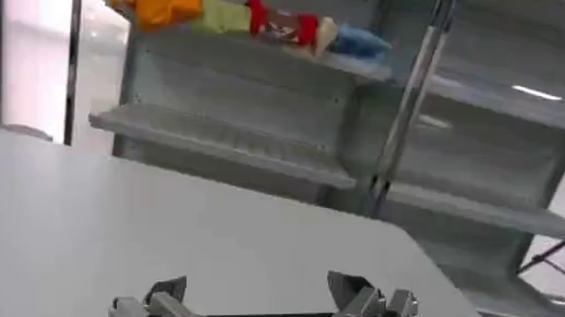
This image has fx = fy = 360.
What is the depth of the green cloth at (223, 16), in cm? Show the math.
Physical size ~ 14.6 cm
Endpoints: (200, 16), (250, 16)
Size in the image = 250 - 200 = 50 px
Depth = focal length * physical size / size in the image = 360 * 14.6 / 50 = 105.1 cm
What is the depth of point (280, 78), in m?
1.444
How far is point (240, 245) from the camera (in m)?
0.458
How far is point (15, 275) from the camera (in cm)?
30.5
